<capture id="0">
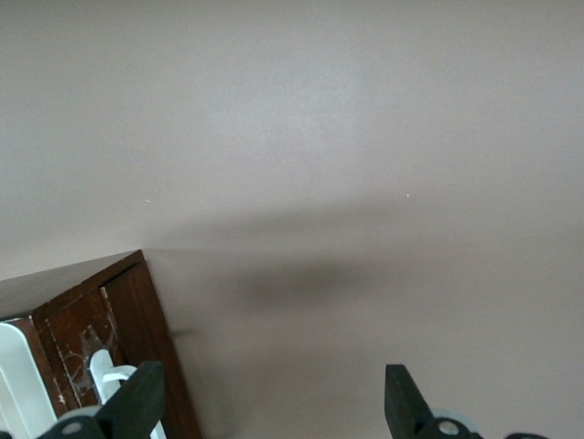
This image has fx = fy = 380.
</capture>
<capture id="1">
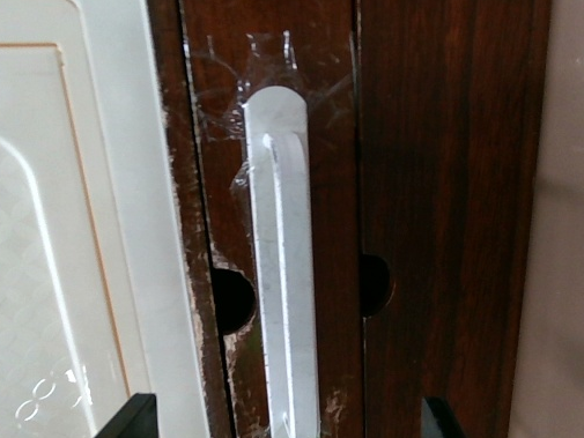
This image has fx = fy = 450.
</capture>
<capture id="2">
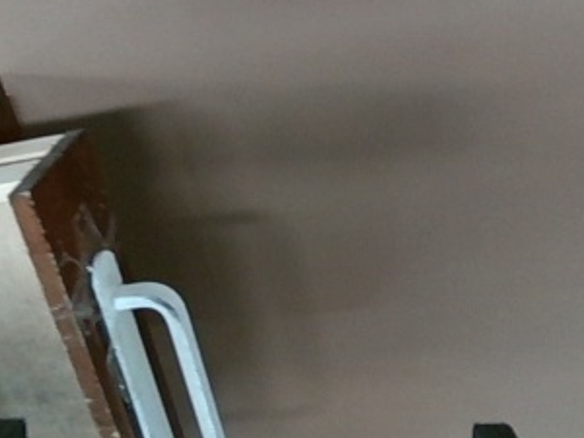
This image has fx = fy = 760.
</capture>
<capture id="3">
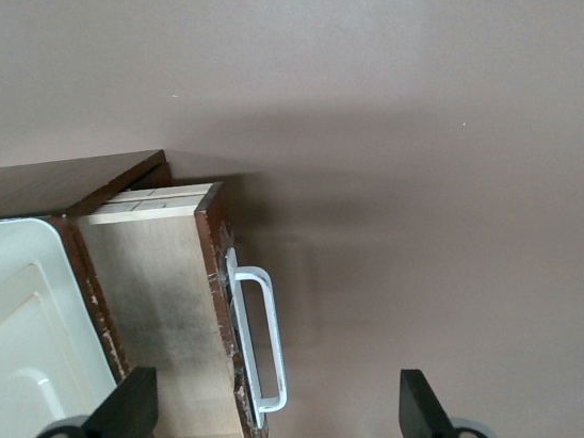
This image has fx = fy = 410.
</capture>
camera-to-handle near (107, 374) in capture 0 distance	0.35 m
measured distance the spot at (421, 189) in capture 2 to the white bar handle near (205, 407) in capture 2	0.20 m
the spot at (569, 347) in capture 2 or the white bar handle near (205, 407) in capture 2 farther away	The spot at (569, 347) in capture 2
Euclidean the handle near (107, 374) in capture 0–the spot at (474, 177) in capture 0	0.47 m
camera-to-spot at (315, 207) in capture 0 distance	0.48 m
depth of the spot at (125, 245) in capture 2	0.54 m
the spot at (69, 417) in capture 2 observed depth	0.46 m
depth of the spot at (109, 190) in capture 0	0.49 m
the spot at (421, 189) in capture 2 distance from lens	0.51 m
